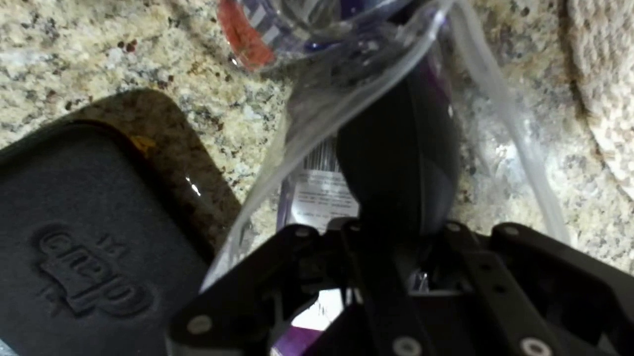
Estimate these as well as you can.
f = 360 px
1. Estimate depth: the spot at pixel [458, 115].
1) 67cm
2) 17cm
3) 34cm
2)
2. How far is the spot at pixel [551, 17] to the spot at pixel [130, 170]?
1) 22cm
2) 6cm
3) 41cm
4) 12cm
1)
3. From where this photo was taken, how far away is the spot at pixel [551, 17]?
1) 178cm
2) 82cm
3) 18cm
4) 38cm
3)
